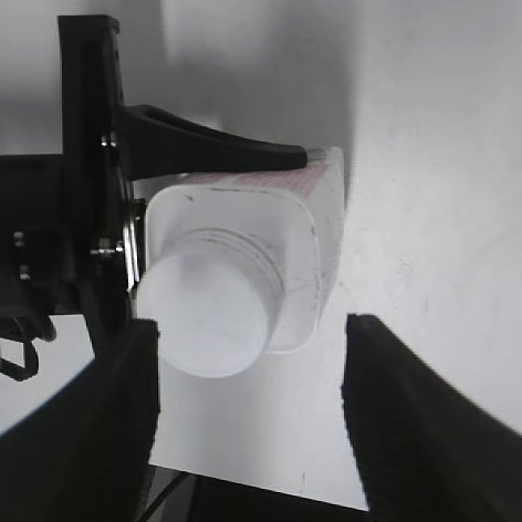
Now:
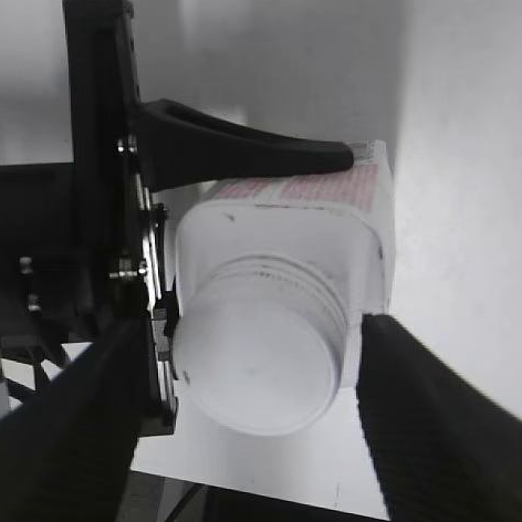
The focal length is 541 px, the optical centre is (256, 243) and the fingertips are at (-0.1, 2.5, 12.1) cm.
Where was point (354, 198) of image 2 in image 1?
[296, 186]
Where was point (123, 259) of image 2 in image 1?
[103, 238]
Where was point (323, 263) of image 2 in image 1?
[264, 236]
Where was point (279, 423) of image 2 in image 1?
[222, 366]
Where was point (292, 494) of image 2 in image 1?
[263, 481]
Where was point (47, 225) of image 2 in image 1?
[37, 204]
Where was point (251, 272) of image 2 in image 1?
[201, 239]
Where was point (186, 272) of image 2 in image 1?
[152, 244]
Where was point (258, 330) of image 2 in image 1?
[204, 284]
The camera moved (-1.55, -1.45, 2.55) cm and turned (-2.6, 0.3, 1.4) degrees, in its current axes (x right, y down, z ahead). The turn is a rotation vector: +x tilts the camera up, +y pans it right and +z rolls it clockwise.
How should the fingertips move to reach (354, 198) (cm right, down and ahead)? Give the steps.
Same point in image 1: (296, 186)
Lens distortion: small
With the camera's turn undone = (296, 186) rotated by (2.6, -0.3, -1.4) degrees = (292, 160)
Shift in x = 292 − 354 = -62 px
Pixels from centre = 292 − 256 = 36 px
Depth = (focal length × move right − pixels from centre × move ahead) ÷ shift = (541 × (-1.55) − 36 × 2.55) ÷ (-62) = (-838.55 − 91.8) ÷ (-62) = -930.35 ÷ (-62) = 15.0 cm
Right of the camera = (x − centre x) × depth ÷ focal length = (354 − 256) × 15.0 ÷ 541 = 2.7 cm
Down from the camera = (y − centre y) × depth ÷ focal length = (198 − 243) × 15.0 ÷ 541 = -1.2 cm
From the fingertips = (right, down, depth) − fingertips = (2.7, -1.2, 15.0) − (-0.1, 2.5, 12.1) = (2.8, -3.7, 2.9) cm
Between the fingers? no
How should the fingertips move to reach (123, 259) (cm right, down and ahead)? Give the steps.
Same point in image 1: (103, 238)
Lens distortion: small
With the camera's turn undone = (103, 238) rotated by (2.6, -0.3, -1.4) degrees = (99, 217)
Shift in y = 217 − 259 = -42 px
Pixels from centre = 217 − 243 = -26 px
Depth = (focal length × move down − pixels from centre × move ahead) ÷ shift = (541 × (-1.45) − (-26) × 2.55) ÷ (-42) = (-784.45 − (-66.3)) ÷ (-42) = -718.15 ÷ (-42) = 17.1 cm
Right of the camera = (x − centre x) × depth ÷ focal length = (123 − 256) × 17.1 ÷ 541 = -4.2 cm
Down from the camera = (y − centre y) × depth ÷ focal length = (259 − 243) × 17.1 ÷ 541 = 0.5 cm
From the fingertips = (right, down, depth) − fingertips = (-4.2, 0.5, 17.1) − (-0.1, 2.5, 12.1) = (-4.1, -2.0, 5.0) cm
Between the fingers? no
